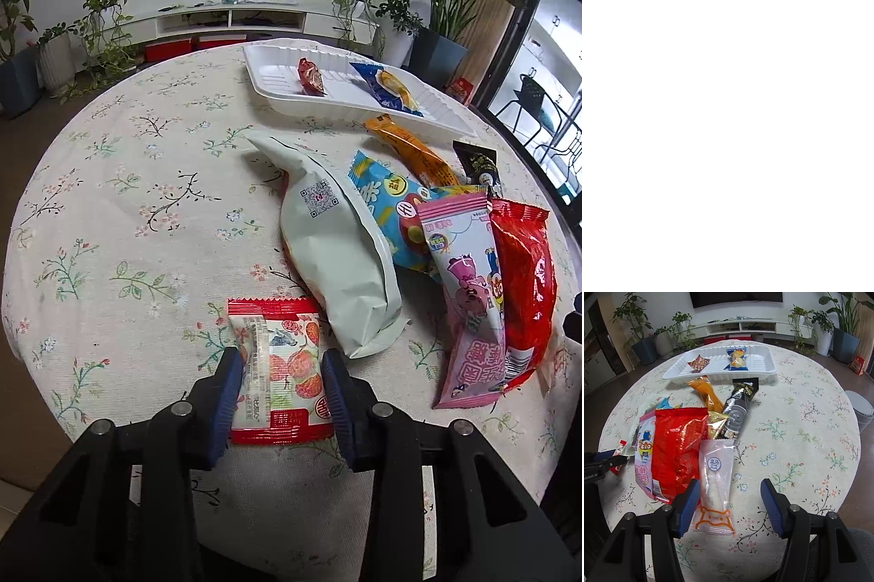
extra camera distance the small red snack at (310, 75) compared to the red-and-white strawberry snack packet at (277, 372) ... 142 mm
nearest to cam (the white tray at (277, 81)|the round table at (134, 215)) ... the round table
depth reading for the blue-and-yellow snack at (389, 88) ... 293 mm
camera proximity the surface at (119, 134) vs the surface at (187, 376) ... the surface at (187, 376)
